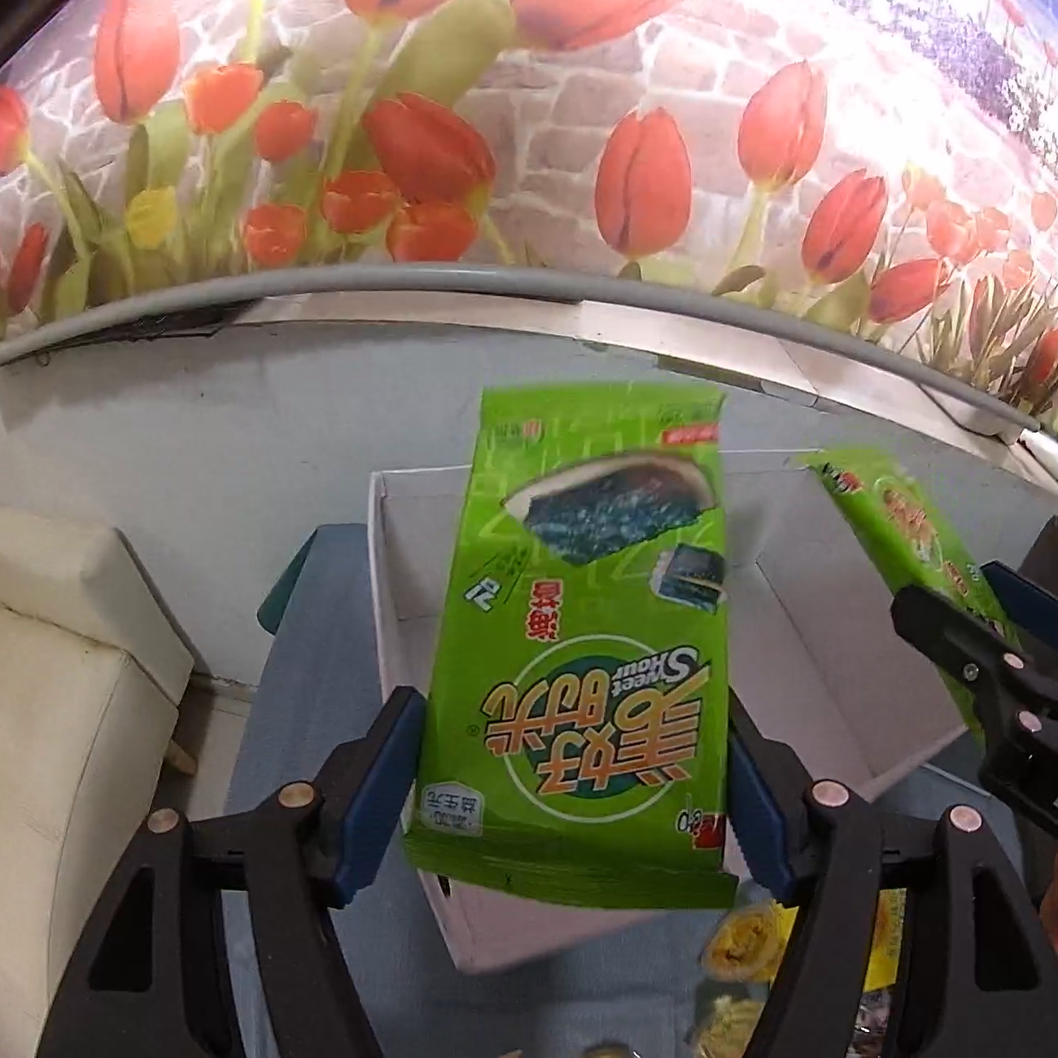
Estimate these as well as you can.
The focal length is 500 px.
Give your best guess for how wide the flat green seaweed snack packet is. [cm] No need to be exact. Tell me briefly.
Around 7 cm, I'd say.
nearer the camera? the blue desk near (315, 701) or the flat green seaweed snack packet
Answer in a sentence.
The flat green seaweed snack packet is closest.
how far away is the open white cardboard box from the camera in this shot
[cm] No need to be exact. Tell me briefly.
Looks like 34 cm.
